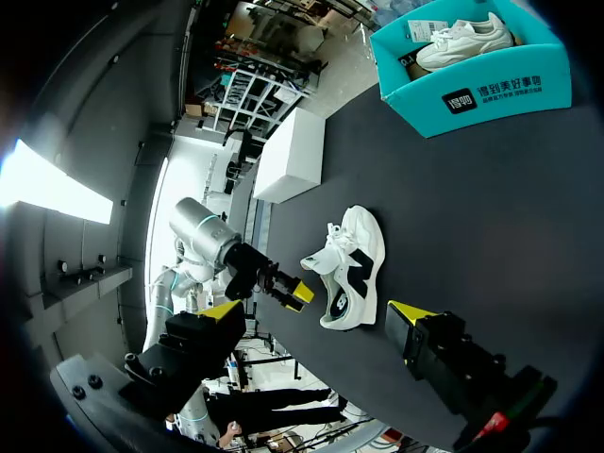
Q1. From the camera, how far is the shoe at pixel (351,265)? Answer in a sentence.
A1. From the lens, the shoe at pixel (351,265) is about 40.1 cm away.

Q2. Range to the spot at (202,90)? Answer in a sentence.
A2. Relative to the camera, the spot at (202,90) sits at a depth of 239.5 cm.

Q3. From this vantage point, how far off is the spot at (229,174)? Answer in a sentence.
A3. The spot at (229,174) has a depth from the camera of 346.0 cm.

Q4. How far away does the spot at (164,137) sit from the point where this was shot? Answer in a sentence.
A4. The z-distance from the camera to the spot at (164,137) is 342.6 cm.

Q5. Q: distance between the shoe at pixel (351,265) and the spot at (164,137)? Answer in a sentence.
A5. Between the shoe at pixel (351,265) and the spot at (164,137), the distance is 545.2 cm.

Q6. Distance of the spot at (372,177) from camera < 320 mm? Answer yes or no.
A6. no

